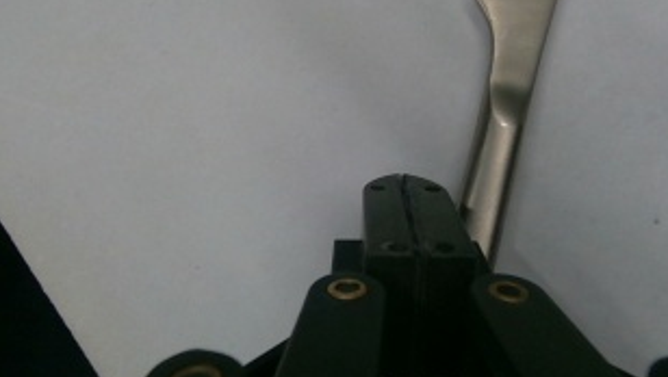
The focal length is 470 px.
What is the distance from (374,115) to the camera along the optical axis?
0.118 meters

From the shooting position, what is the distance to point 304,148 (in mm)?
118

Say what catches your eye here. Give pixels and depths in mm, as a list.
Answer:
- knife [523, 24]: 118 mm

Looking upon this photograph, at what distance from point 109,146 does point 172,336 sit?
0.170ft

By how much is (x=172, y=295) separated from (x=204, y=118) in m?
0.045

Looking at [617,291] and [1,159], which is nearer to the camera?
[617,291]

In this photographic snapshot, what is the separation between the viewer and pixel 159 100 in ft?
0.413

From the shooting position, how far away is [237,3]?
0.130m

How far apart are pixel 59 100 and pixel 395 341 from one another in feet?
0.363

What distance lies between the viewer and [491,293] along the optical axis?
0.069 metres

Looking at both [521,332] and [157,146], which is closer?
[521,332]

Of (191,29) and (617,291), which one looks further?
(191,29)

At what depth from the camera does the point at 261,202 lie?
0.116 metres

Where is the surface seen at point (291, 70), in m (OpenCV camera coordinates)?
(-0.011, -0.031, 0.124)

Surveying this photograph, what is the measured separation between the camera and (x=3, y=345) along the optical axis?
0.123 m

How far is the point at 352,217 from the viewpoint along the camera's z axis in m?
0.113

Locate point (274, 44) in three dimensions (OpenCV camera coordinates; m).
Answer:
(-0.016, -0.039, 0.126)

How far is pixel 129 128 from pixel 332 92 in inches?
2.14
